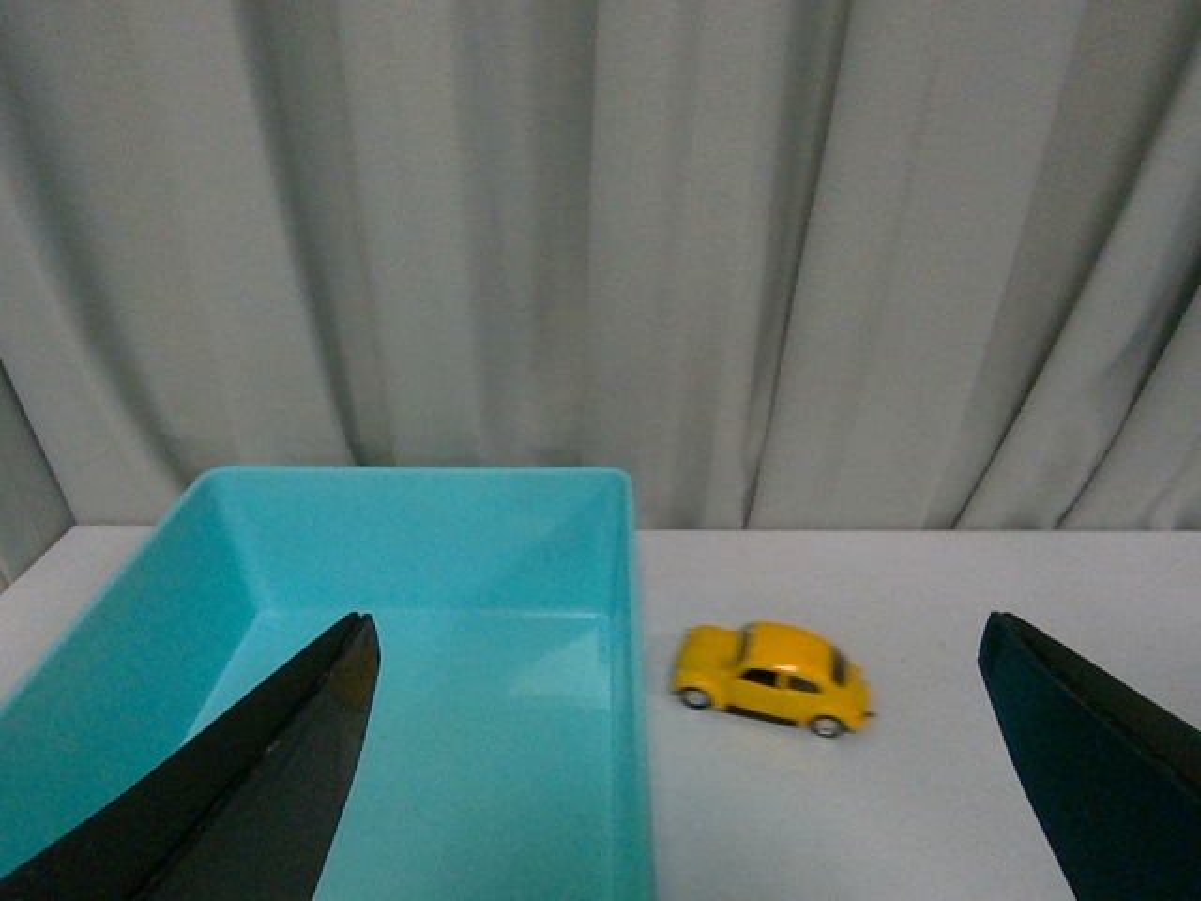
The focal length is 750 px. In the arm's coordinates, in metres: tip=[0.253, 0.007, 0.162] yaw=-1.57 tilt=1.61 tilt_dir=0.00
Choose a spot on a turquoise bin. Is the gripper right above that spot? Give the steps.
Turquoise bin: at (501, 778)
Going straight down, the gripper lands: below the picture
Offset right in the picture ≈ -0.052 m
Offset up in the picture ≈ 0.177 m
Picture right, in the arm's axes = (cos(yaw), sin(yaw)) = (cos(-1.57), sin(-1.57)) = (0.001, -1.000)
Picture up, in the arm's axes = (-sin(yaw), cos(yaw)) = (1.000, 0.001)
Move = offset right * picture right + offset up * picture up = -0.052 * (0.001, -1.000) + 0.177 * (1.000, 0.001) = (0.177, 0.052) m
New position = tip + move = (0.253, 0.007) + (0.177, 0.052) = (0.430, 0.059) m
Distance to move = sqrt(0.177^2 + 0.052^2) = 0.184 m
Lined up (within 0.02 m)? 0.184 >= 0.02, so no
